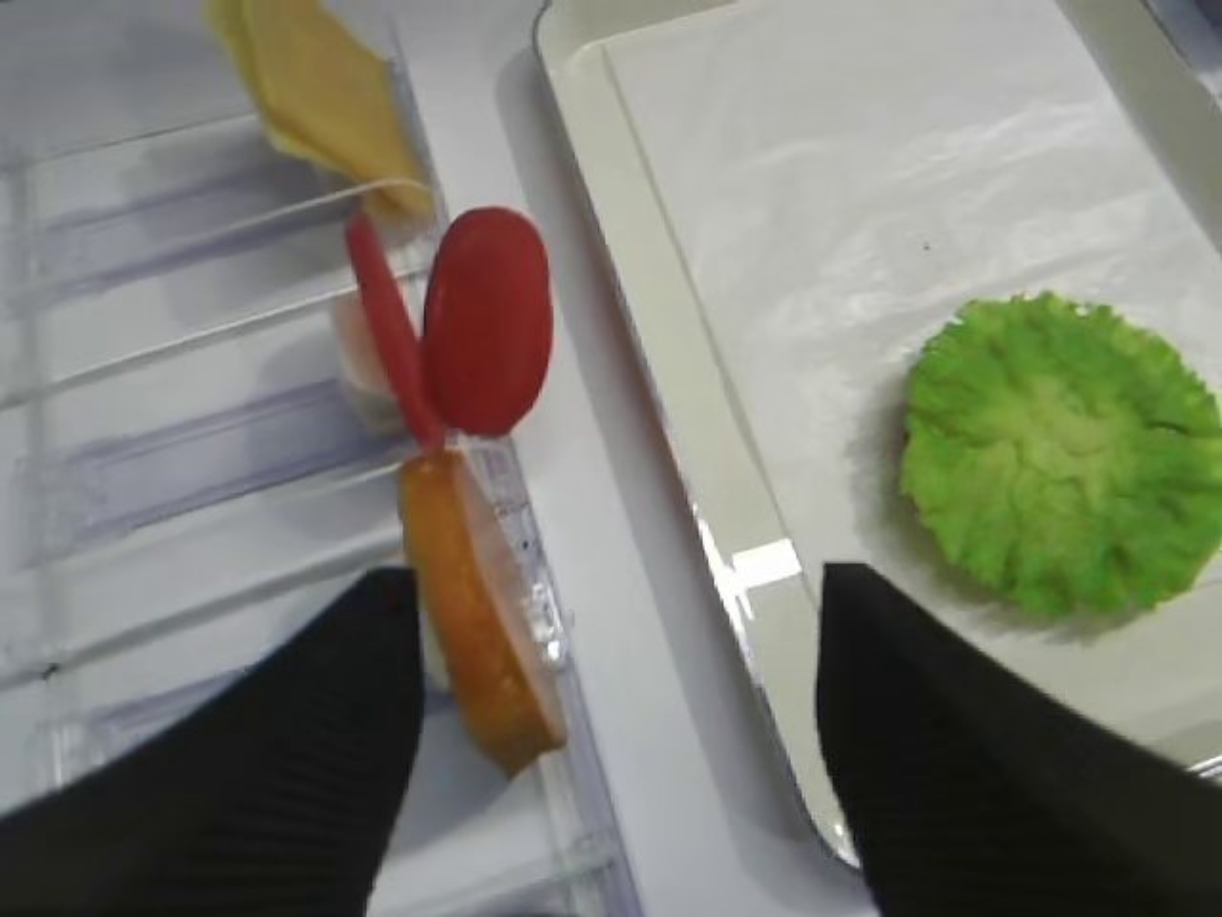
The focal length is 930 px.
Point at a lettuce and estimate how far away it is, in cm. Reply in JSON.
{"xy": [1062, 453], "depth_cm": 32.9}
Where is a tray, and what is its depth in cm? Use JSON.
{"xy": [778, 392], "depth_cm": 36.2}
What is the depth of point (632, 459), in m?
0.358
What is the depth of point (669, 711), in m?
0.323
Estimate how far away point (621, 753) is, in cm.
31.8
